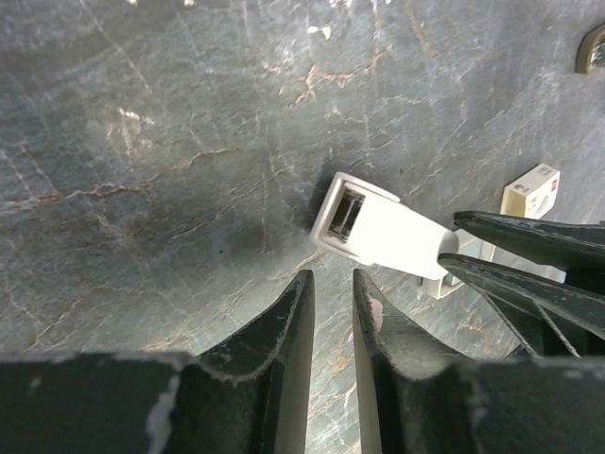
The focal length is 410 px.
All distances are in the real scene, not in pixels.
Between point [218, 30] and point [216, 144], the distance is 3.1 cm.
Point [89, 138] sits 10.2 cm from the camera.
The distance from the camera to point [548, 406] is 3.0 cm.
Of point [591, 351] and point [216, 144], the lower depth value goes to point [216, 144].
The distance of point [89, 138] from point [309, 65] is about 7.0 cm.
Of point [309, 65] and point [218, 30], the one nearer the lens is point [218, 30].
